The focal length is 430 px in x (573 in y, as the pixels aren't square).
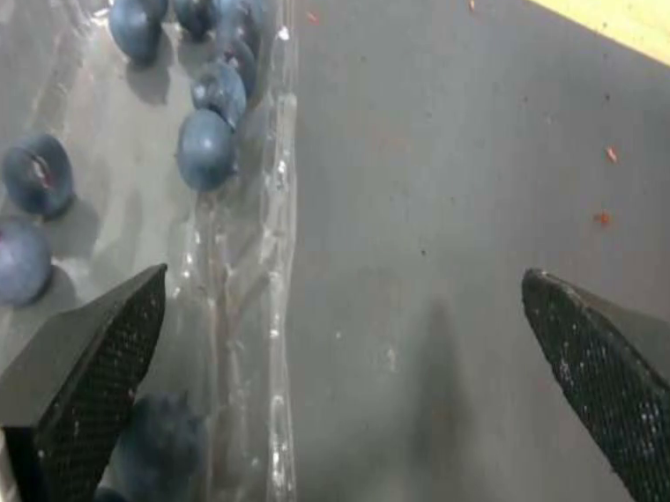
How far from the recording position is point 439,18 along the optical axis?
246 millimetres

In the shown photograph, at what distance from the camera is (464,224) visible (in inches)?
6.95

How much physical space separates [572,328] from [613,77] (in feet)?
0.68

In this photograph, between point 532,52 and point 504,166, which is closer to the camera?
point 504,166

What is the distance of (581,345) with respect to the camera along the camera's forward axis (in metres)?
0.10

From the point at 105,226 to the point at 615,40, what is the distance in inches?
11.91

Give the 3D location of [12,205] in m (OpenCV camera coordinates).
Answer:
(-0.108, -0.011, 0.135)

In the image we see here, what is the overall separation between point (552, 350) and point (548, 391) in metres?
0.05

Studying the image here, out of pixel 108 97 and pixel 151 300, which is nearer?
pixel 151 300

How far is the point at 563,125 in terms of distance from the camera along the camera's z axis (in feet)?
0.73

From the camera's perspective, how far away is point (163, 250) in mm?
140

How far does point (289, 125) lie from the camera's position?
18.0 centimetres

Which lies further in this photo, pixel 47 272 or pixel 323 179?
pixel 323 179

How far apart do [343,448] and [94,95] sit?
0.14 metres

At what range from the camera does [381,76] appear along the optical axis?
0.688 ft

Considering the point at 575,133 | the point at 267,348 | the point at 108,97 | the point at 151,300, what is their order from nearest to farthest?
the point at 151,300 < the point at 267,348 < the point at 108,97 < the point at 575,133

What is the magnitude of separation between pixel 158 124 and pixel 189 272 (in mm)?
55

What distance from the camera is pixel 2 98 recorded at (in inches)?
6.05

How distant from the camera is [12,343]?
0.382 feet

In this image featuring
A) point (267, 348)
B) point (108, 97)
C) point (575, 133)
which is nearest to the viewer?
point (267, 348)

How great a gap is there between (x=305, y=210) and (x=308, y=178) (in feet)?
0.04

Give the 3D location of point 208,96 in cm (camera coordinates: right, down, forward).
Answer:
(-4.5, -4.1, 14.8)

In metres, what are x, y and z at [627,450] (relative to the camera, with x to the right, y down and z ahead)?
(0.056, 0.029, 0.086)
